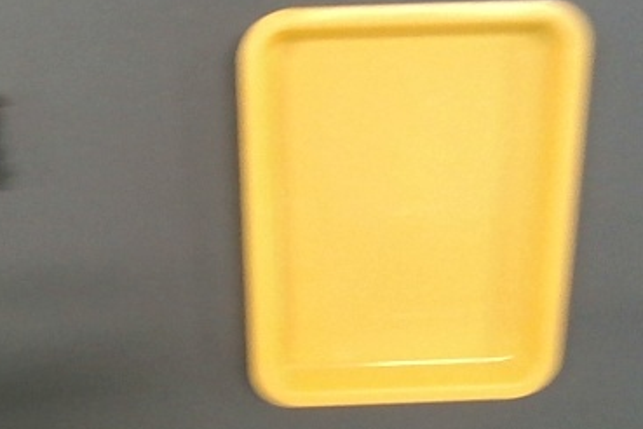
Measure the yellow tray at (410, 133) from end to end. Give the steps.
Actual size: about 33.2 cm
Opposite edges: (413, 6), (426, 400)
Apparent size = sqrt((426 - 413)^2 + (400 - 6)^2) = 394 px
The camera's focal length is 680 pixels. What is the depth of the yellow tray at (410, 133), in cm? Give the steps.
Depth = focal length * actual size / apparent size = 680 * 33.2 / 394 = 57.3 cm
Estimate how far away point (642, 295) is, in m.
0.599
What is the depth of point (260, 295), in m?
0.579
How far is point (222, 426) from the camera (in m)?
0.640
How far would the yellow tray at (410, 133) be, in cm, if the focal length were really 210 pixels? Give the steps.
Depth = focal length * actual size / apparent size = 210 * 33.2 / 394 = 17.7 cm
